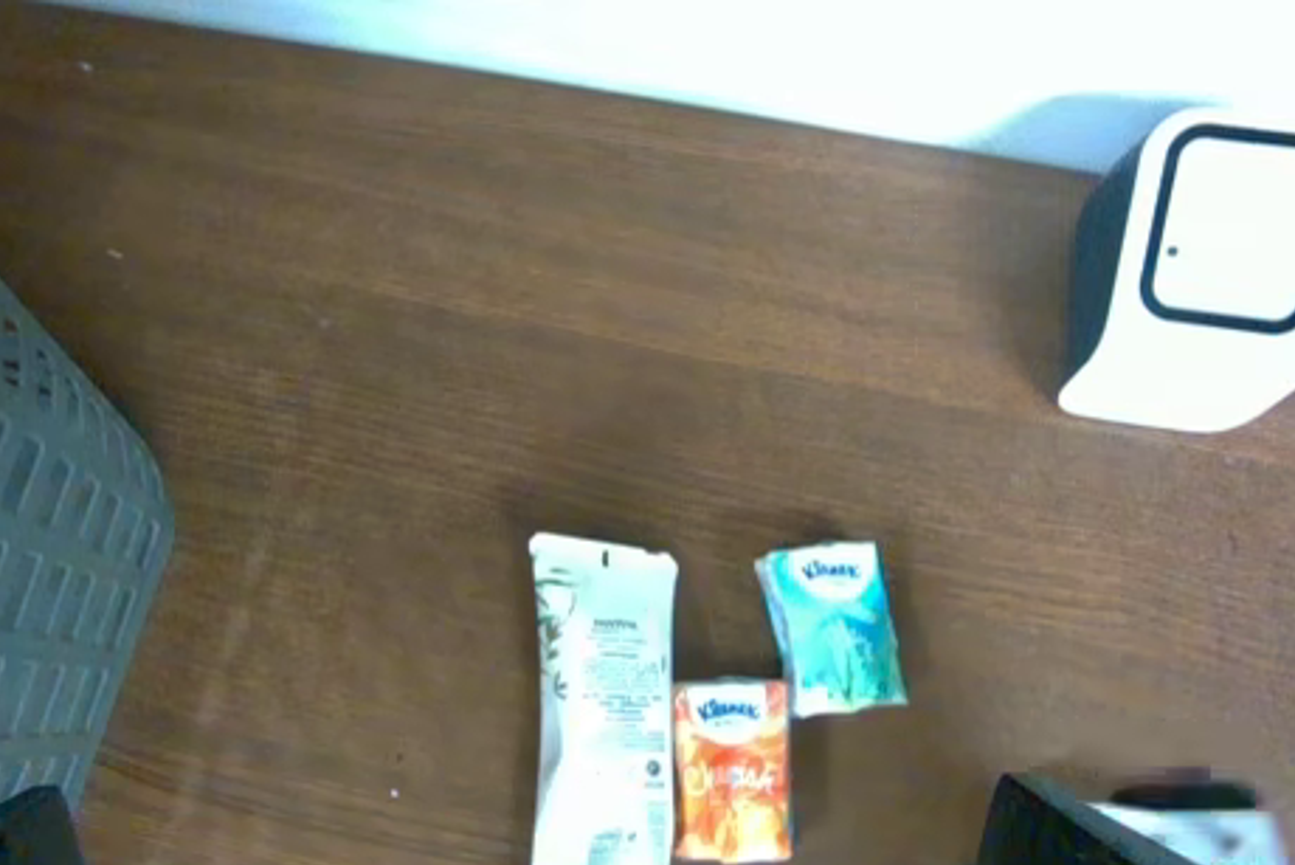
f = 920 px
1. How broad is the orange pack? Tell me briefly.
I'd estimate 47 millimetres.
2. What is the longest measurement of the orange pack? Tell me briefly.
I'd put the orange pack at 77 millimetres.
